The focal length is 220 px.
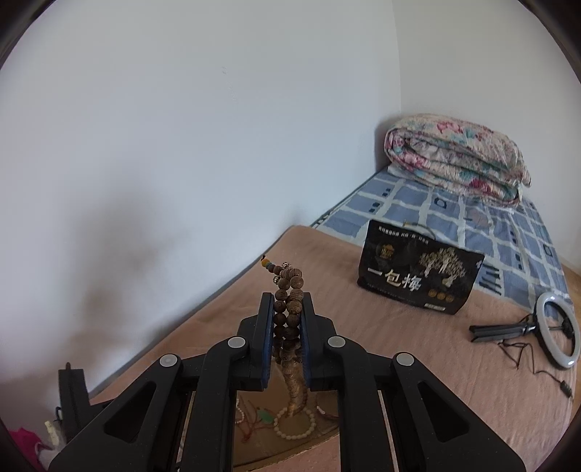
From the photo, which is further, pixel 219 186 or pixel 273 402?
pixel 219 186

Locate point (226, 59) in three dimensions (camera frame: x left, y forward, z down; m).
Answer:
(0.108, 0.293, -0.330)

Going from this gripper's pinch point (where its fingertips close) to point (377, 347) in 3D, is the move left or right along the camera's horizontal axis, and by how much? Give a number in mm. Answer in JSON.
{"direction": "right", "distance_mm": 158}

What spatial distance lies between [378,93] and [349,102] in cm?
32.3

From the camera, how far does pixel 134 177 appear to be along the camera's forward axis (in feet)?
0.889

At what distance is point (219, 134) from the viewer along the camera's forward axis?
0.360 metres

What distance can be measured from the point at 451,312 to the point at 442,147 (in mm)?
748

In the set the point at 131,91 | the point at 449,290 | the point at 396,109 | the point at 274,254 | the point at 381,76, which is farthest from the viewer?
the point at 396,109

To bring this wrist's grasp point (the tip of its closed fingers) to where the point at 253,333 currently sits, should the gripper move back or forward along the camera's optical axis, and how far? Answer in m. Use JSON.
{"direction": "back", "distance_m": 0.045}

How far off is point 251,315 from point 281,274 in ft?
1.077

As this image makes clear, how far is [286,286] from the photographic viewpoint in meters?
0.125

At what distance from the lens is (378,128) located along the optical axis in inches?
35.11

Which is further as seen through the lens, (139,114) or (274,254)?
(274,254)

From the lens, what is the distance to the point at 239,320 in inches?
16.23

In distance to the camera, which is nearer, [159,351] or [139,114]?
[139,114]

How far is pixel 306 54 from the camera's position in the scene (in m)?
0.422

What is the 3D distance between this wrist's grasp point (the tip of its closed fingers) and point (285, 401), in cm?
25.1

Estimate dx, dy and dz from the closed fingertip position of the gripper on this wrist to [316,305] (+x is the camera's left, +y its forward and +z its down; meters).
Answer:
(-0.058, 0.297, 0.089)

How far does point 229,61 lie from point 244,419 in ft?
1.959

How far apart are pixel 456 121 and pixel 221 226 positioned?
3.481 feet

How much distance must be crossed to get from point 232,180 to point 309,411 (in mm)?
429

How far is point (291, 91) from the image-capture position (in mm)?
444

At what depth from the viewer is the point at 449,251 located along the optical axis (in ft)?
1.012

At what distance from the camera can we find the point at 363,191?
850 millimetres

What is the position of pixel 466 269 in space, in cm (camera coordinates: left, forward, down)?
(-32.3, 30.2, 5.1)

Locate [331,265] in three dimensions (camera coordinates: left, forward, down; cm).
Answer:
(-10.4, 50.8, 5.5)

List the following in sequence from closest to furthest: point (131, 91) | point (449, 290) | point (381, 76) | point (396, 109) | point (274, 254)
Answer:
point (131, 91) < point (449, 290) < point (274, 254) < point (381, 76) < point (396, 109)
